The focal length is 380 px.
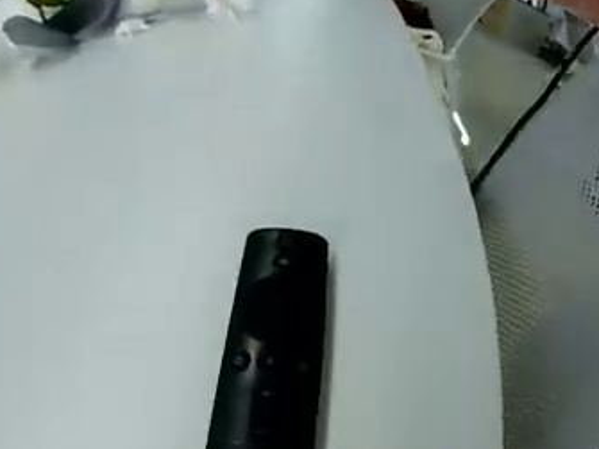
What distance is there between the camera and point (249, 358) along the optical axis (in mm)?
114

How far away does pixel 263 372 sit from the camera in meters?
0.111

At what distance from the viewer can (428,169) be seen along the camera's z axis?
24.5 cm

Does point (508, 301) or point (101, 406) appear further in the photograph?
point (508, 301)

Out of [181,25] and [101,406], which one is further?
[181,25]

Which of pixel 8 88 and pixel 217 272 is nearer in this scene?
pixel 217 272

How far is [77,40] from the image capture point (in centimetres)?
41.8

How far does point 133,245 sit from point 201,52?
271mm

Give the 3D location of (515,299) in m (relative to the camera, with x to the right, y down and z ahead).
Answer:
(0.122, 0.033, 0.185)

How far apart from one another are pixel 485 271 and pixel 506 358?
48mm

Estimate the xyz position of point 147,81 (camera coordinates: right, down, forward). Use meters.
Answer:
(-0.132, -0.142, 0.316)

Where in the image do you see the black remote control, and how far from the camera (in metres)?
(261, 410), 0.103 metres

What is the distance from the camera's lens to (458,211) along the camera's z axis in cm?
21.9

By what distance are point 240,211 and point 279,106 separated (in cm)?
12.1

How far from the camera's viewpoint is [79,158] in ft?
0.763

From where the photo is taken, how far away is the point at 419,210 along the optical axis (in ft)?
0.704

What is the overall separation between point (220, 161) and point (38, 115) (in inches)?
8.28

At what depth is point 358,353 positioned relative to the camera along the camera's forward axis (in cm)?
14.9
